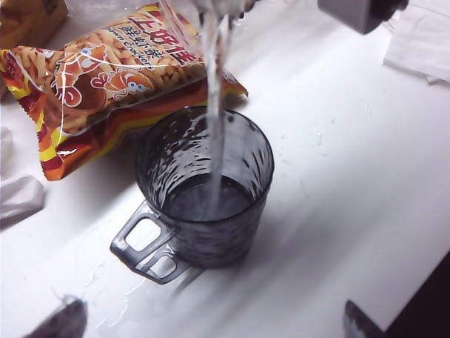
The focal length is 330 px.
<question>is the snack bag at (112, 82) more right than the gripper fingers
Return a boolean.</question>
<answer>False</answer>
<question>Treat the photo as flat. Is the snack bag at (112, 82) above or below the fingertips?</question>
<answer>In the photo, the snack bag at (112, 82) is above the fingertips.</answer>
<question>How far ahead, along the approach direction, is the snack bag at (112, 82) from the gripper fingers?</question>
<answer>Estimated 18.6 centimetres.</answer>
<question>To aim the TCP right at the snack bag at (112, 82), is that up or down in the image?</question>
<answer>Move up in the image.</answer>
